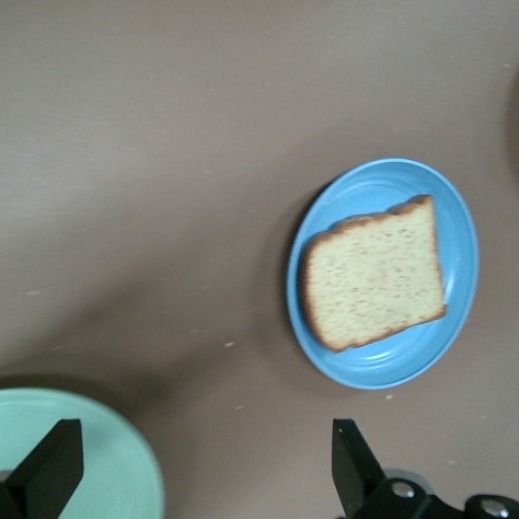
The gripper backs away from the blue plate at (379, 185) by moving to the left.
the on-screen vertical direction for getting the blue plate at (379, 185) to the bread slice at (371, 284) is down
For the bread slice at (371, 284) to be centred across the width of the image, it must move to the left.
